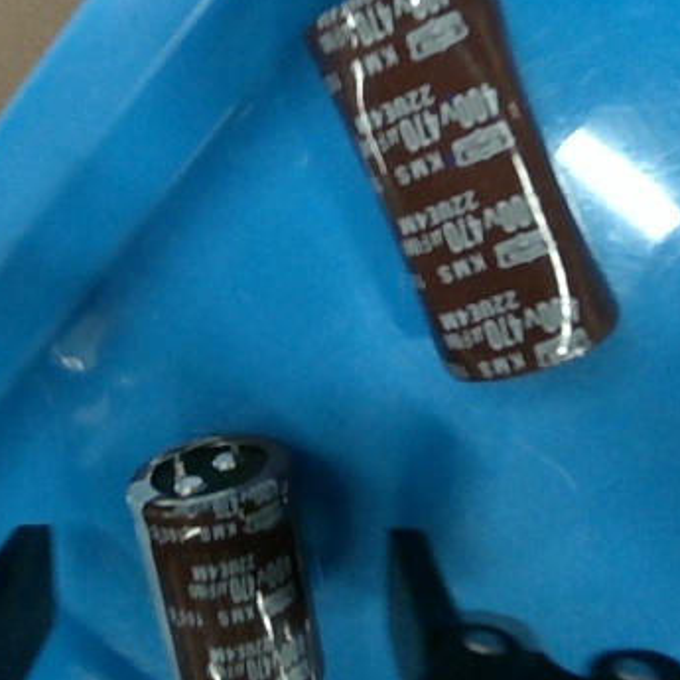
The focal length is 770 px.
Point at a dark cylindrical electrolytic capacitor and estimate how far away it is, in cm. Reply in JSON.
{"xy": [209, 503], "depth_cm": 12.7}
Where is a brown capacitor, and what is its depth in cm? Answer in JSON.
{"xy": [414, 62], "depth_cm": 10.5}
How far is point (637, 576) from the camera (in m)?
0.151
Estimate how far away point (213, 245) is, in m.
0.141
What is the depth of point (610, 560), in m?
0.151
